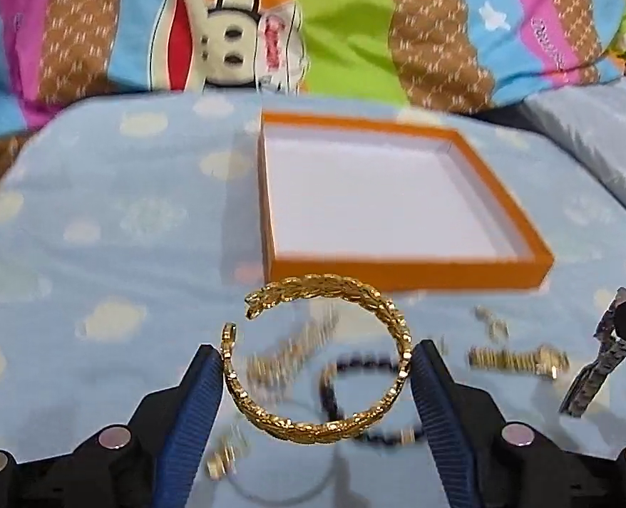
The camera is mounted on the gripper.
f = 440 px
### Relative to the camera, is the bedspread at pixel (85, 230) farther off than the surface at (38, 34)?
No

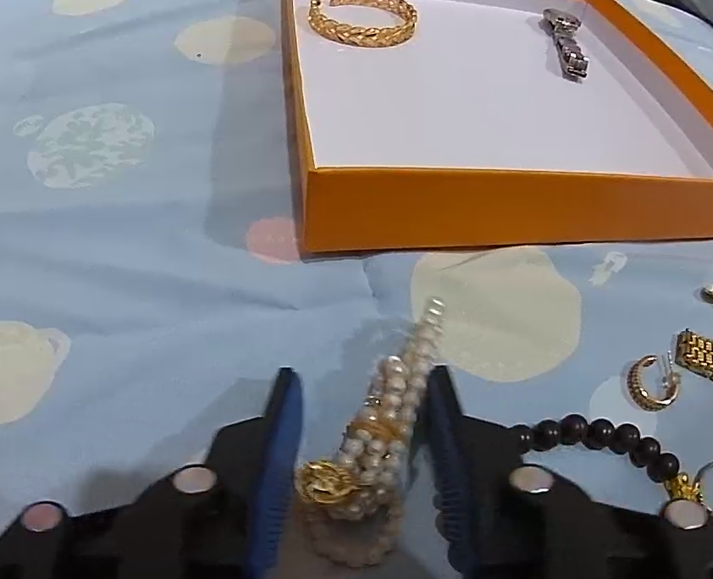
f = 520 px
### Relative to the camera, is the orange tray at pixel (539, 204) farther off than the silver watch at pixel (567, 43)?
No

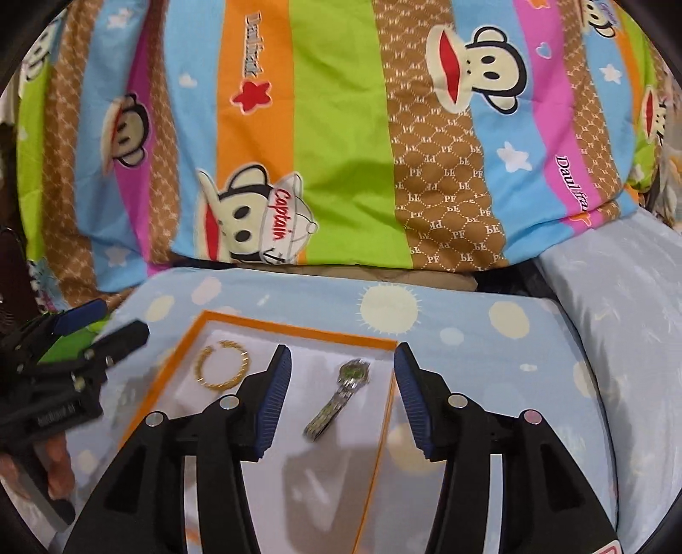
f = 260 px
### Relative to the camera, is the watch at pixel (338, 398) farther off than the surface at (159, 134)?
No

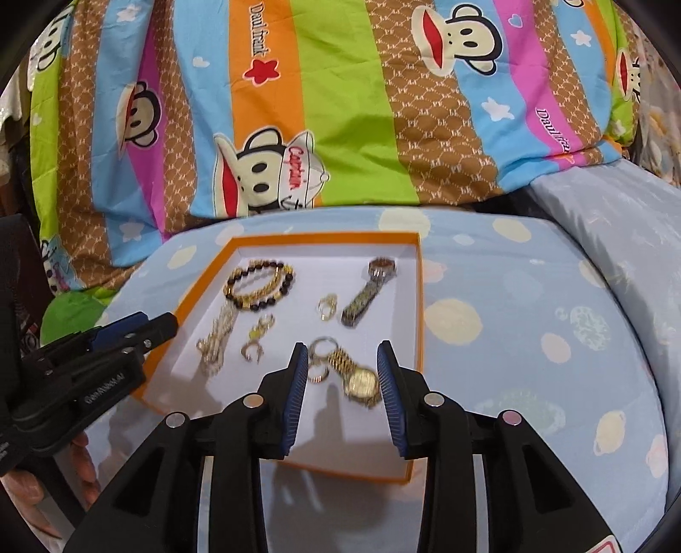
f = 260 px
### Relative to the camera, is the gold watch at pixel (362, 381) farther off than the orange tray at pixel (419, 298)?
No

